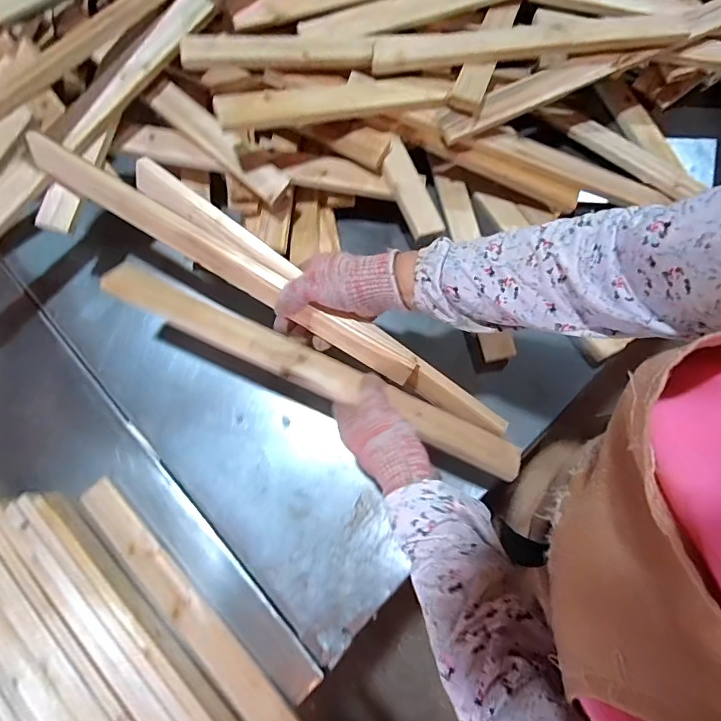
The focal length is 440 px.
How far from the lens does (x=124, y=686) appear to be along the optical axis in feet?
1.590

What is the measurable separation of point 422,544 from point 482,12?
0.692 m

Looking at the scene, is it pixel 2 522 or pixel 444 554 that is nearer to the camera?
pixel 444 554

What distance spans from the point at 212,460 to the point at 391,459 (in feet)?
0.902

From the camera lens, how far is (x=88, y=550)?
0.522 metres

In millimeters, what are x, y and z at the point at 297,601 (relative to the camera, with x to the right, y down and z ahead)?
(-76, 290, 532)

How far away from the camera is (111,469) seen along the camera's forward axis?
1.952ft

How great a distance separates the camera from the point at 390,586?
0.551 meters

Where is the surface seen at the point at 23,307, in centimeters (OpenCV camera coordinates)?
(-48.4, -7.6, 63.4)

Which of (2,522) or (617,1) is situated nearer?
(2,522)

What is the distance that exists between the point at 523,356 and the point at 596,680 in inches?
16.63

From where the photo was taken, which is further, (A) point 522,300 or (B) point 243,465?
(B) point 243,465

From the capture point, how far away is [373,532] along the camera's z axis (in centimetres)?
56.5

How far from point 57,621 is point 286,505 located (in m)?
0.278

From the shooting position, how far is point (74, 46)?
53.1cm

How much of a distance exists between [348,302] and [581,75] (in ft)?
1.510

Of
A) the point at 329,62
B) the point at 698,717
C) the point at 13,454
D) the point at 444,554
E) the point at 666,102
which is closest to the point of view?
the point at 698,717

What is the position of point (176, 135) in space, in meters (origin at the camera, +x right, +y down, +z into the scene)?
(-0.240, -0.294, 0.575)

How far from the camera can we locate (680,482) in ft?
0.634

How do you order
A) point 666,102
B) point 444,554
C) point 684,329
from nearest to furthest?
point 684,329 < point 444,554 < point 666,102

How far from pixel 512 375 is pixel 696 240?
342 millimetres

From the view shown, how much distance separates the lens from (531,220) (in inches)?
24.81

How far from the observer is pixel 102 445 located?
607 mm
